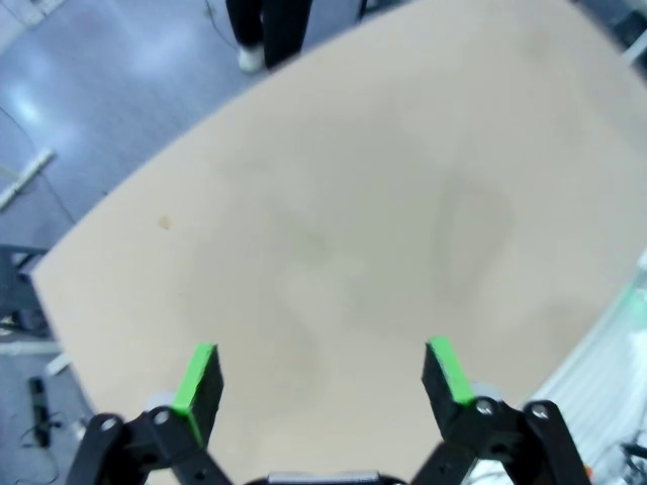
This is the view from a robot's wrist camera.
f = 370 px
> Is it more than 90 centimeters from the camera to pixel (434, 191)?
nope
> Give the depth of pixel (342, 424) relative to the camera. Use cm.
Roughly 42.2 centimeters from the viewpoint.
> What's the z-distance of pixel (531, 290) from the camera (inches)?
It's about 17.4 inches away.
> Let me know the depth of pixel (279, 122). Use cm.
49.7 centimeters or so.
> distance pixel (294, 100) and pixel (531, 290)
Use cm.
Just about 42.8 centimeters.
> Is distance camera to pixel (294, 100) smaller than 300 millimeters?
nope
